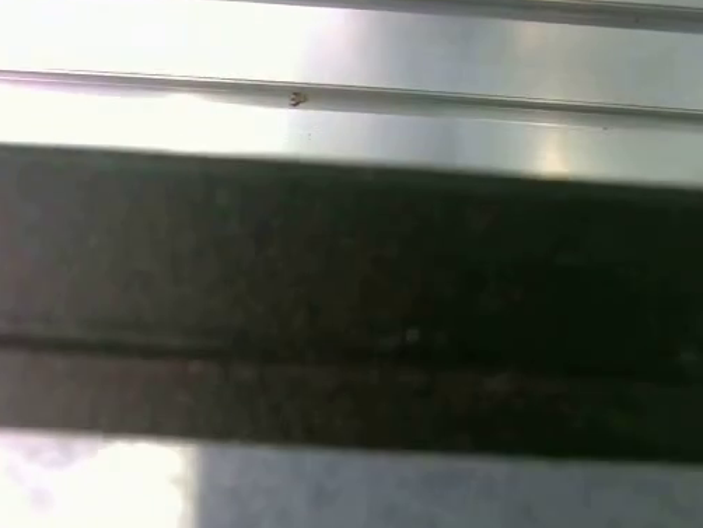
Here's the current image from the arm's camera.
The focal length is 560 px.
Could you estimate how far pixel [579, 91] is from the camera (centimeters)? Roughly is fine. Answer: 21 cm.
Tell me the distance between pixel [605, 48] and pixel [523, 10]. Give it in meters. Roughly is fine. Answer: 0.03 m.
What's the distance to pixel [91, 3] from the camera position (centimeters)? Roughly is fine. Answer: 20 cm.
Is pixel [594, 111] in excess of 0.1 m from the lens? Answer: Yep.
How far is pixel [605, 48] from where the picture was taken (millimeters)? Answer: 210 mm.
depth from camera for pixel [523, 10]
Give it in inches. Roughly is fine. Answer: 8 in.
